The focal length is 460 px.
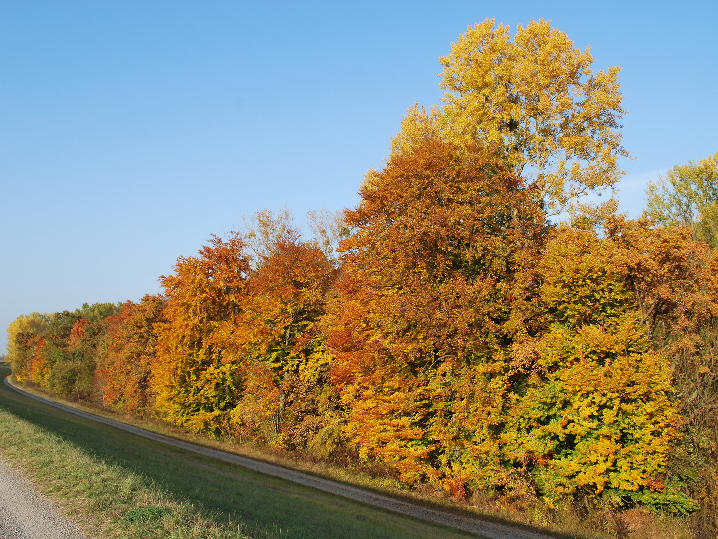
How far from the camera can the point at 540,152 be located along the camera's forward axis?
24.2m

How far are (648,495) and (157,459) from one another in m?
19.5

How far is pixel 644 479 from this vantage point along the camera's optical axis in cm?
1594

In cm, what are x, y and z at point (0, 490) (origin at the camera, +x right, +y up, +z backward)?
(-784, -482, -1026)

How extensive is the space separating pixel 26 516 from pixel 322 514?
7.88 meters

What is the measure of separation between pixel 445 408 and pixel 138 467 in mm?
12349

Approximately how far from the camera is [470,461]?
19872mm

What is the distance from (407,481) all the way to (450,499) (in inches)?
94.0

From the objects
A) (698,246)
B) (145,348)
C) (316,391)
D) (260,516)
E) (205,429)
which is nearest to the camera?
(260,516)

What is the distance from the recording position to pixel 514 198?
2208 cm

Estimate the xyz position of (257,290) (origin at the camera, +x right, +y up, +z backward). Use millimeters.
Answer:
(-7054, -1442, -32145)

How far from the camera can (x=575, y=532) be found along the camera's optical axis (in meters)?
16.0

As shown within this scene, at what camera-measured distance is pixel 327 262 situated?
33.7 meters

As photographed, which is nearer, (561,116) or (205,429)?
(561,116)

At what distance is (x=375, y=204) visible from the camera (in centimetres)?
2344

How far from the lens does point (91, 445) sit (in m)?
18.4

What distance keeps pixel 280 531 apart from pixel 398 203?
1607 centimetres

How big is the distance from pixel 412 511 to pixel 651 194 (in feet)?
129

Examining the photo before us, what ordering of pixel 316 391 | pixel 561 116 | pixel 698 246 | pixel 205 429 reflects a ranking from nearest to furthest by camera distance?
pixel 698 246
pixel 561 116
pixel 316 391
pixel 205 429

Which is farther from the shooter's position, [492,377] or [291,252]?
[291,252]

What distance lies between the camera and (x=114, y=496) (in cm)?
905

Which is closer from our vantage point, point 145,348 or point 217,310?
point 217,310

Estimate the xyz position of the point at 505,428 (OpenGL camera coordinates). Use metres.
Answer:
(6.23, -6.73, -19.22)
